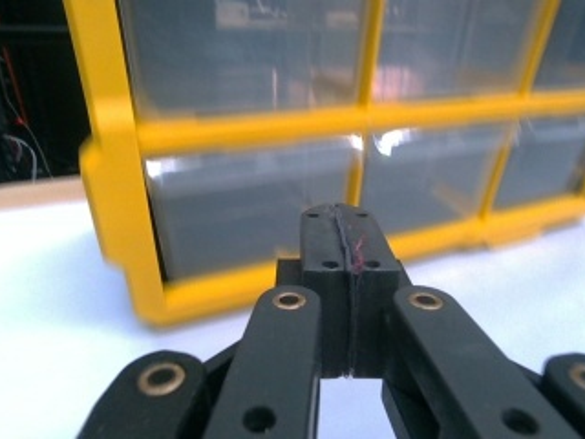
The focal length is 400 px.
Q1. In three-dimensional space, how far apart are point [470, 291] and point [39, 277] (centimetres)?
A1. 29.7 centimetres.

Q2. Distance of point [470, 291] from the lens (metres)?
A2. 0.276 metres.

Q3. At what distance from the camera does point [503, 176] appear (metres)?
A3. 0.302 metres.

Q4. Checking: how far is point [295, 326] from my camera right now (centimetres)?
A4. 6.7 centimetres.

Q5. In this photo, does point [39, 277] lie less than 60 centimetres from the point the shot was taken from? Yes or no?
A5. Yes.

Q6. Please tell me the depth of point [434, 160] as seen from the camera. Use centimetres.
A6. 26.3 centimetres.

